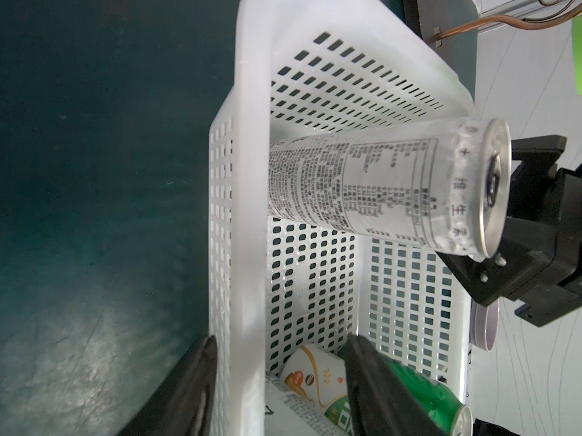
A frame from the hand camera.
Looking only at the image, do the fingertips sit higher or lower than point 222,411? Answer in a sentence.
In the image, the fingertips appear higher than point 222,411.
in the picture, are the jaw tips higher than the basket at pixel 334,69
No.
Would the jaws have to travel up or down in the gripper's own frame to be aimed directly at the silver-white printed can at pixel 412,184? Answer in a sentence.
For pointing at the silver-white printed can at pixel 412,184, the required vertical shift in the gripper's own frame is up.
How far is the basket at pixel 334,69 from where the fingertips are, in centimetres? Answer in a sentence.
The distance separating the basket at pixel 334,69 from the fingertips is 13.1 centimetres.
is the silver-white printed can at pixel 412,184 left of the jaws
No
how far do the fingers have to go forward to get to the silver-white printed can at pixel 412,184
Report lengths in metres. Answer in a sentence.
Only counting the approach direction, the silver-white printed can at pixel 412,184 is forward of the fingertip plane by 0.034 metres.
